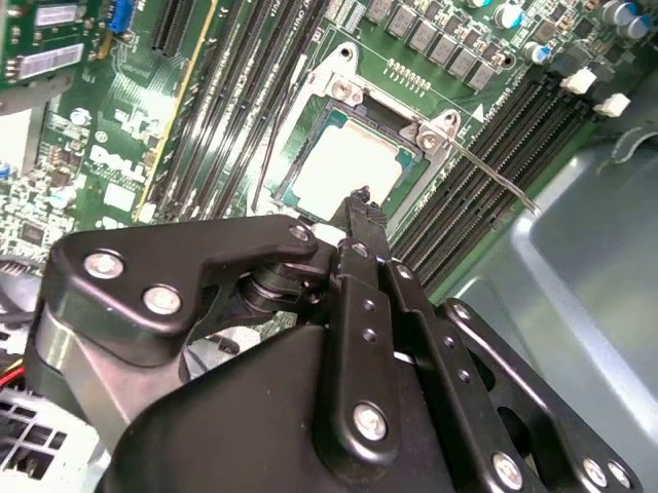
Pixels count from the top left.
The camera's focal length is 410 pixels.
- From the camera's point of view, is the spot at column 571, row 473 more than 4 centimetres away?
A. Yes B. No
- A
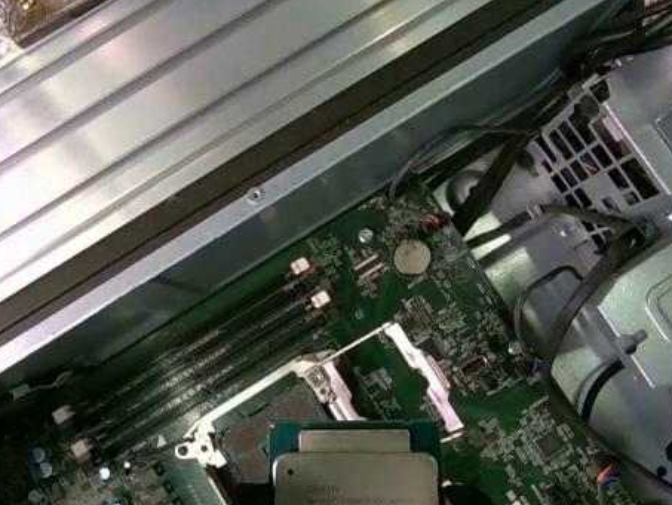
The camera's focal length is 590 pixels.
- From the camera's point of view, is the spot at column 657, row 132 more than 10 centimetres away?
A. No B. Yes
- B
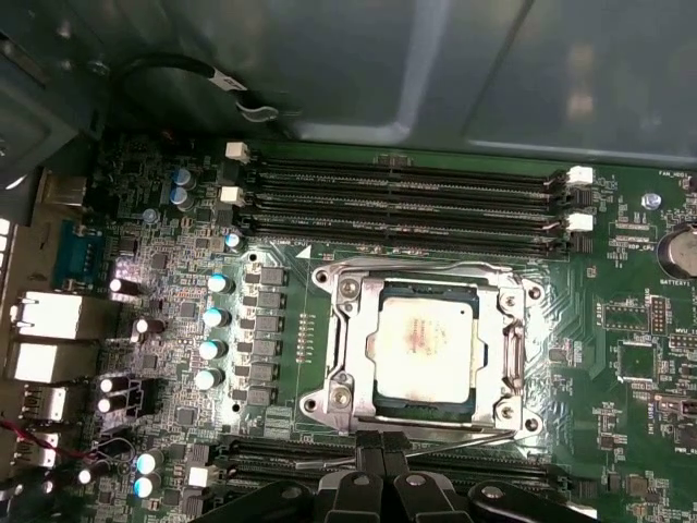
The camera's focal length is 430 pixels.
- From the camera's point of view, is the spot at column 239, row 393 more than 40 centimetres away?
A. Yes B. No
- B
